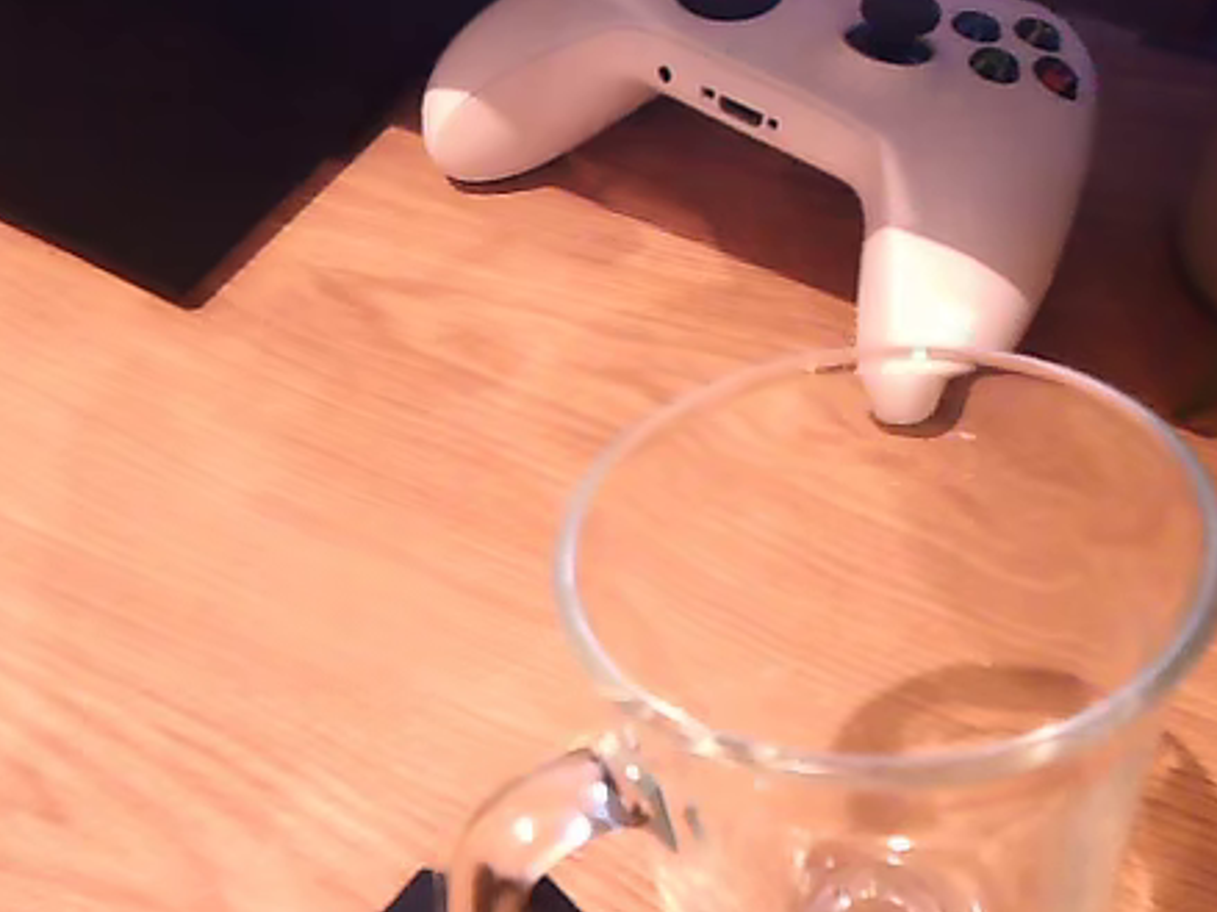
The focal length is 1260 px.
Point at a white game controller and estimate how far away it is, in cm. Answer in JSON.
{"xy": [938, 98], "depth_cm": 27.0}
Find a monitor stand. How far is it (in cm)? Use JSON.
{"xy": [139, 120], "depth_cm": 34.0}
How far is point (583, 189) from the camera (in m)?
0.329
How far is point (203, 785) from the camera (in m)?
0.240
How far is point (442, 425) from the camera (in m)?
0.287
